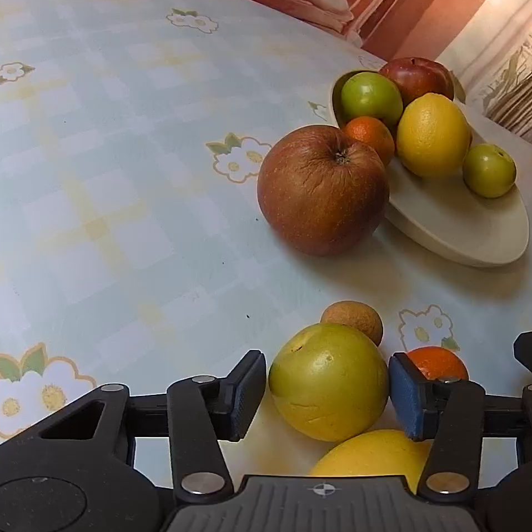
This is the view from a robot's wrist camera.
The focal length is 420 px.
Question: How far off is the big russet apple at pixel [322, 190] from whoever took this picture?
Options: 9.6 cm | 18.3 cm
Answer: 18.3 cm

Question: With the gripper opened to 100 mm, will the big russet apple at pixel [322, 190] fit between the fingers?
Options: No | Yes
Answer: Yes

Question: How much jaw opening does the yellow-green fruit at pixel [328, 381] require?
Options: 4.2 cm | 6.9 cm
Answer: 4.2 cm

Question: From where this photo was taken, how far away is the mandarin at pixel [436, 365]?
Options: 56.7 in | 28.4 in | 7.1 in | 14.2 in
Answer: 7.1 in

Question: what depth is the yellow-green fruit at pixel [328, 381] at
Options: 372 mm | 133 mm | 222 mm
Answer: 133 mm

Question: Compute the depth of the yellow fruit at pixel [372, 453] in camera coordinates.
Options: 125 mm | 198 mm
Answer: 125 mm

